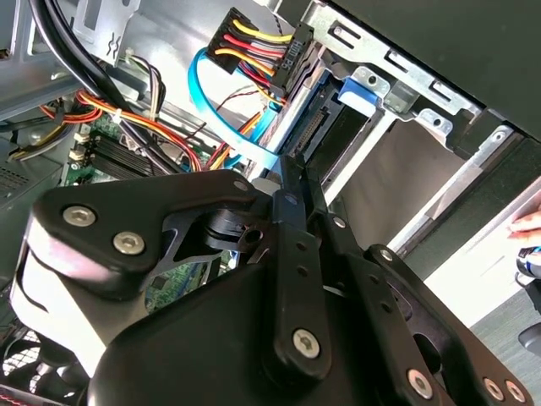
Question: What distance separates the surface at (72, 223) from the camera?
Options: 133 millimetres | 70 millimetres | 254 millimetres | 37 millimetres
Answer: 70 millimetres

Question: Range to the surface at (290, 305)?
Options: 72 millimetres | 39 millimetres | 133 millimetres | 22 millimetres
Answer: 72 millimetres

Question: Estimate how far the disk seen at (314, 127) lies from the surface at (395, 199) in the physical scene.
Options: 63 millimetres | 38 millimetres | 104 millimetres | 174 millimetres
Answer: 104 millimetres

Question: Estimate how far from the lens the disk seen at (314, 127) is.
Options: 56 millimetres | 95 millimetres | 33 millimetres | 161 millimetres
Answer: 161 millimetres

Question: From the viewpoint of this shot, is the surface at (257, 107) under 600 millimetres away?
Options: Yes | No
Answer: Yes

